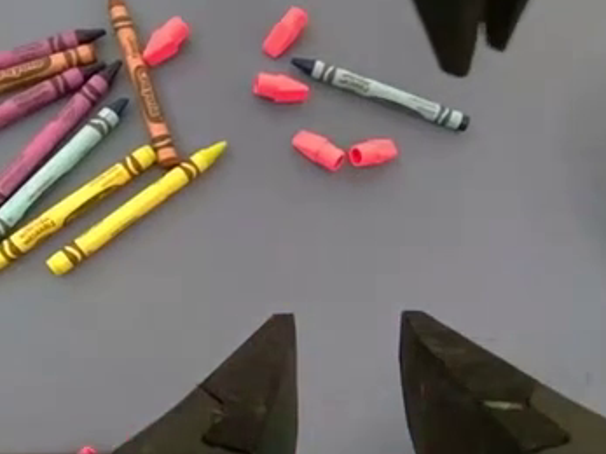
camera range to the grey crayon @ 381,95 = 28.1 cm
farther of the surface at 556,238 and the surface at 297,320 = the surface at 556,238
Euclidean the grey crayon @ 381,95–the surface at 116,34 = 12.8 cm
